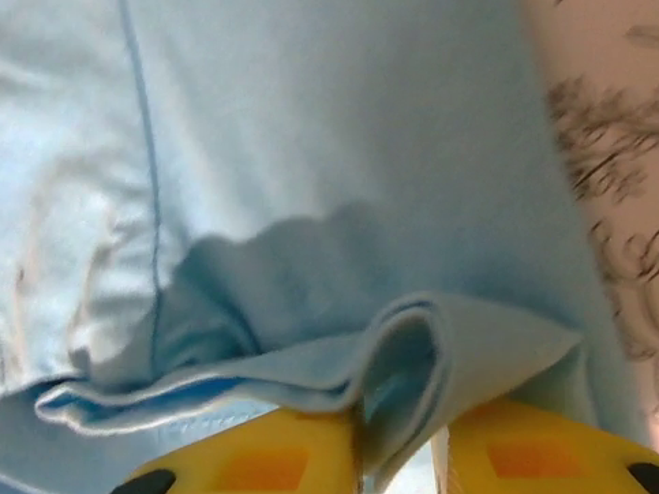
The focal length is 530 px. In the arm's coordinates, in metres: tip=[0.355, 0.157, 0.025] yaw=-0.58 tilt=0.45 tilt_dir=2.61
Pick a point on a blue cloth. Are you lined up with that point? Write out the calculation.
Blue cloth: pixel (255, 164)
Spot straight below the gripper: (398, 407)
Offset right in the picture ≈ -0.028 m
Offset up in the picture ≈ 0.040 m
Picture right, in the arm's axes = (cos(yaw), sin(yaw)) = (cos(-0.58), sin(-0.58)) = (0.836, -0.548)
Picture up, in the arm's axes = (-sin(yaw), cos(yaw)) = (0.548, 0.836)
Move = offset right · picture right + offset up · picture up = -0.028 · (0.836, -0.548) + 0.040 · (0.548, 0.836) = (-0.001, 0.049) m
Goal = tip + move = (0.355, 0.157) + (-0.001, 0.049) = (0.354, 0.206) m
Distance to move = √((-0.001)² + 0.049²) = 0.049 m
Lined up (within 0.02 m)? 0.049 ≥ 0.02, so no
